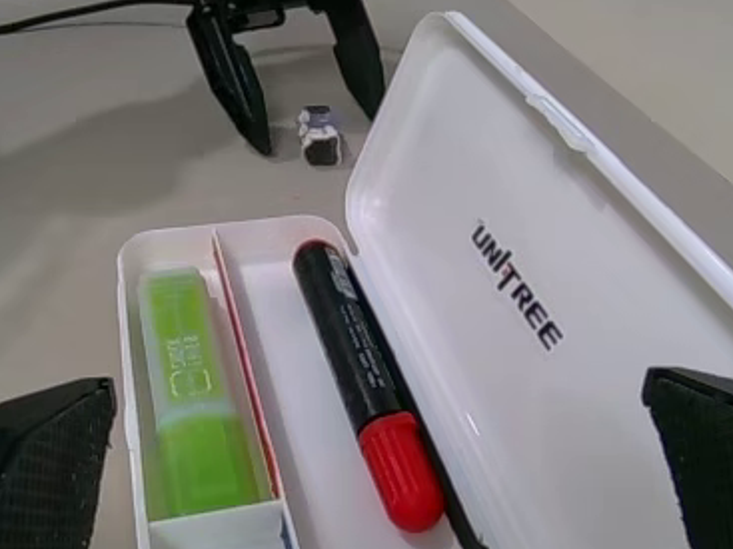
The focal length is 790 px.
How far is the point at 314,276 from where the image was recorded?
229mm

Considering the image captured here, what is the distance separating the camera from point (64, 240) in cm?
26.2

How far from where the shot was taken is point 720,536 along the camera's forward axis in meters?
0.083

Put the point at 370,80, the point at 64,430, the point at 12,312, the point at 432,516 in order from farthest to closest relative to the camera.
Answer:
the point at 370,80
the point at 12,312
the point at 432,516
the point at 64,430

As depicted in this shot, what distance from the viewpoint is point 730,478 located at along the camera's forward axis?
0.268ft

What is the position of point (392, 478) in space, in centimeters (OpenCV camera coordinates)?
(0.6, 4.6, 17.6)

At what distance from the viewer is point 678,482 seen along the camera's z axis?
0.094 meters

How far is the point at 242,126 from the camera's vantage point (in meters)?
0.326

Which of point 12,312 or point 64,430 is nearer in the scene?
point 64,430

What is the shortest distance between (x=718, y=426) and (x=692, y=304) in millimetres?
41

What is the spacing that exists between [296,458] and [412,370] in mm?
38

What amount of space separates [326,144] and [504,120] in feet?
0.458

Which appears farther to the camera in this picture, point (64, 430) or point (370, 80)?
point (370, 80)

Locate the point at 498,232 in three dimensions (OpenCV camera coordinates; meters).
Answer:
(0.030, -0.009, 0.185)

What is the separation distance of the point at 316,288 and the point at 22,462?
0.526 feet

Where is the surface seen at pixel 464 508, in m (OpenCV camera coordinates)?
(0.021, 0.051, 0.168)

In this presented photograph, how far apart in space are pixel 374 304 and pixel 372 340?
0.020 metres

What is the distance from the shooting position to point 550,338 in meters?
0.162

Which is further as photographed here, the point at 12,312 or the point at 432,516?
the point at 12,312

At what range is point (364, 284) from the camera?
0.759 ft

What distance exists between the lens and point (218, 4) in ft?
1.048

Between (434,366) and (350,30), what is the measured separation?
191mm

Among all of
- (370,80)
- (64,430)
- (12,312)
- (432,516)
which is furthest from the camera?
(370,80)
